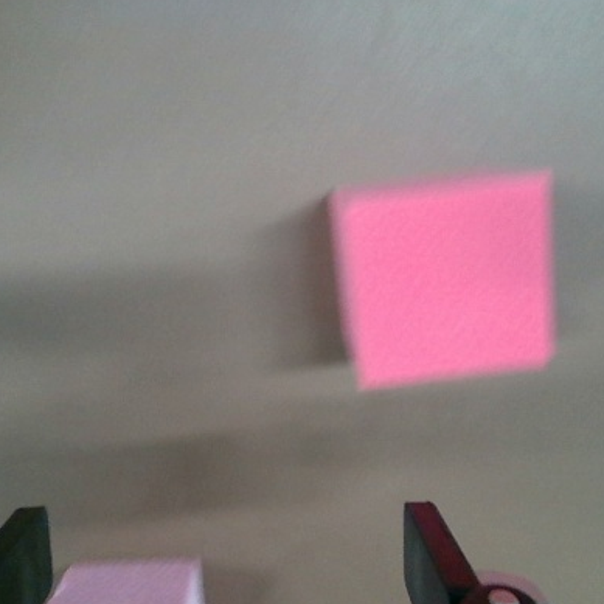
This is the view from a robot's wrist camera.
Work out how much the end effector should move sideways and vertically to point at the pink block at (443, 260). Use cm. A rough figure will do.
6 cm right / 7 cm up
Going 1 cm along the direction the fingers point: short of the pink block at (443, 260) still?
Yes
